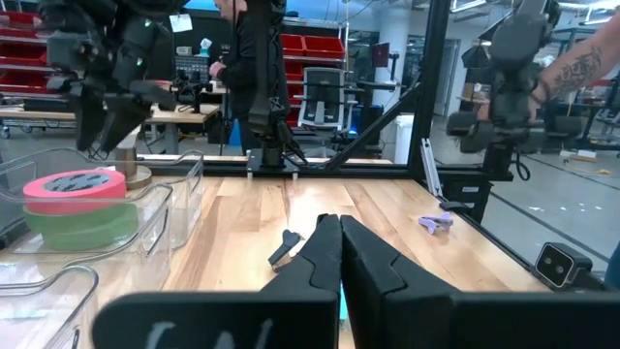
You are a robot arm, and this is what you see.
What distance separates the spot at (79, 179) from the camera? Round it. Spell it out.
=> forty-six centimetres
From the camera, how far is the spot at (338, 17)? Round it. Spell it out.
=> four hundred ten centimetres
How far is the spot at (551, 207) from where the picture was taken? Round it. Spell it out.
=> two hundred seventy-eight centimetres
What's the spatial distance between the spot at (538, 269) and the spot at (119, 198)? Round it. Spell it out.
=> sixty centimetres
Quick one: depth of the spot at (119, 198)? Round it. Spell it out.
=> forty-six centimetres
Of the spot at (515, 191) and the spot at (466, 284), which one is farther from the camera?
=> the spot at (515, 191)
